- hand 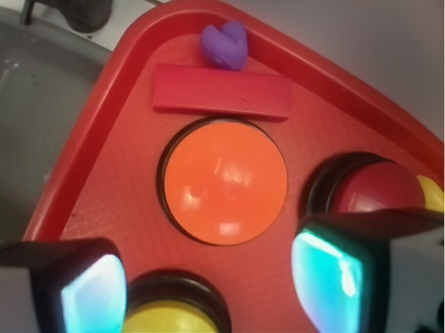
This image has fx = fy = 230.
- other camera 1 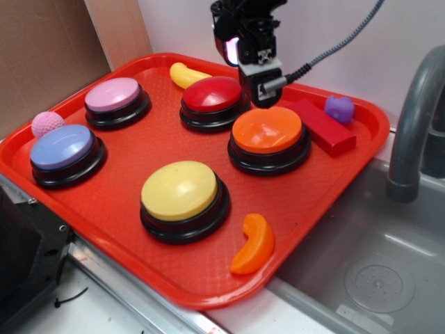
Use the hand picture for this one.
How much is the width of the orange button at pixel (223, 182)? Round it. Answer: 3 in
